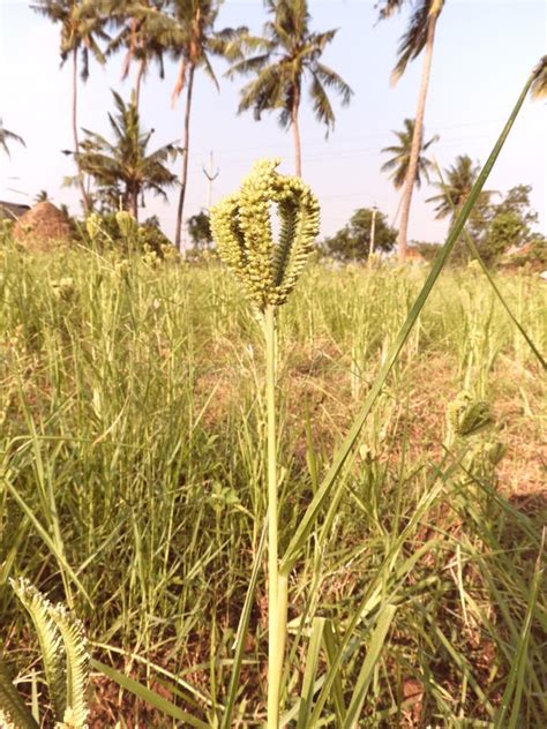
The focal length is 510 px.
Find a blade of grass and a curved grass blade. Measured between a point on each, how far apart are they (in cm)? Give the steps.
Blade of grass: at (149, 696), depth ≈ 29.5 cm
Curved grass blade: at (397, 347), depth ≈ 26.5 cm
Gap in the image plane ≈ 24.4 cm
Depth gap = 29.5 - 26.5 = 3.0 cm
Straight-line distance = √(gap in the image plane² + depth gap²) = √(24.4² + 3.0²) = 24.6 cm
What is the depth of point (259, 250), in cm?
29.7
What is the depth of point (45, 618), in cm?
20.4
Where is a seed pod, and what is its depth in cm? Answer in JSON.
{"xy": [257, 237], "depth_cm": 29.5}
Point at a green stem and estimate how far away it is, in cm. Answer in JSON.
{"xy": [271, 531], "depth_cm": 28.0}
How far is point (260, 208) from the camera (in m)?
0.290
